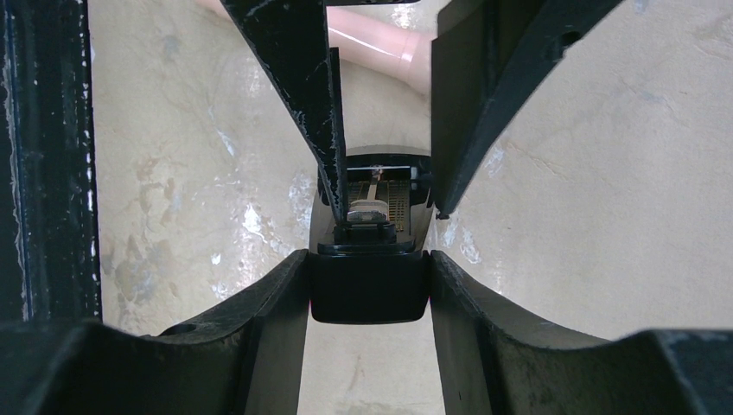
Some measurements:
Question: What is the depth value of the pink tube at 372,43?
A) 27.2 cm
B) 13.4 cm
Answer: A) 27.2 cm

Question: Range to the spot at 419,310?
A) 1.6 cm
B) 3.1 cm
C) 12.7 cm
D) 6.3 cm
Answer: C) 12.7 cm

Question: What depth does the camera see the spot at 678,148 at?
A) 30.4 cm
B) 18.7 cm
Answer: A) 30.4 cm

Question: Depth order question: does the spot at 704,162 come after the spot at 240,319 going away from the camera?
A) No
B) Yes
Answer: B) Yes

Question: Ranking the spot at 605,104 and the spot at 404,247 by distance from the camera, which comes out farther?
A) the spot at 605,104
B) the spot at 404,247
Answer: A) the spot at 605,104

